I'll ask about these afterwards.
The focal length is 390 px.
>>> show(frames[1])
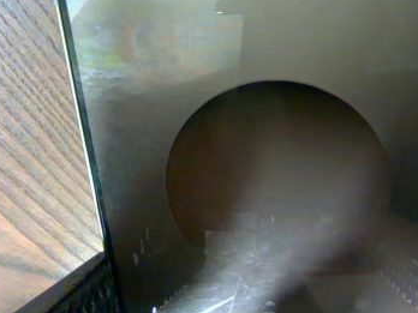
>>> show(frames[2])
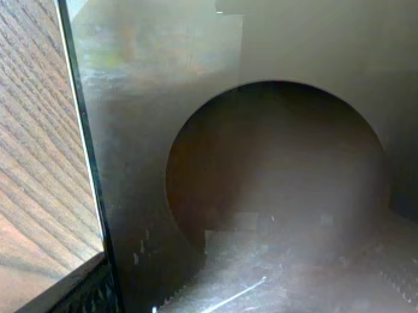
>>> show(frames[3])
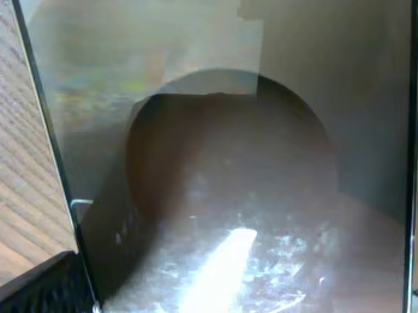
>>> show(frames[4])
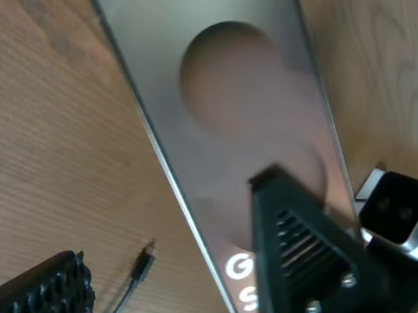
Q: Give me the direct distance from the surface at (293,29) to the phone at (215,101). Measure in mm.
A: 44
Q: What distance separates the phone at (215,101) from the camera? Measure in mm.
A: 153
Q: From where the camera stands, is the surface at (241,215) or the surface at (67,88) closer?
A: surface at (241,215)
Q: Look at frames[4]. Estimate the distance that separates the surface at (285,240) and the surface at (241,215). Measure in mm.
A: 22
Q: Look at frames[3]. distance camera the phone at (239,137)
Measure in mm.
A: 76
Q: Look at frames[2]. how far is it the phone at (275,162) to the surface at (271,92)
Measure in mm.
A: 15
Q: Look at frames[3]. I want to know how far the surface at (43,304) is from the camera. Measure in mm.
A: 80
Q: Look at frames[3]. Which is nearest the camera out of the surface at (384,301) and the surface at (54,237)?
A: surface at (384,301)
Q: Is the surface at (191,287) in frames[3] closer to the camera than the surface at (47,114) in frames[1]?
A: Yep.
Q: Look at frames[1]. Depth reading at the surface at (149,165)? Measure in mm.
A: 87
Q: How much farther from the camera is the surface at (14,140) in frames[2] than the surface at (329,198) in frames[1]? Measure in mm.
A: 97
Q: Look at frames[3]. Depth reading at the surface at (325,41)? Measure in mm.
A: 65
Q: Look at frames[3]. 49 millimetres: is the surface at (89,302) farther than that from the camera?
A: Yep.
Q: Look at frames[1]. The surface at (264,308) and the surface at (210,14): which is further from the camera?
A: surface at (264,308)
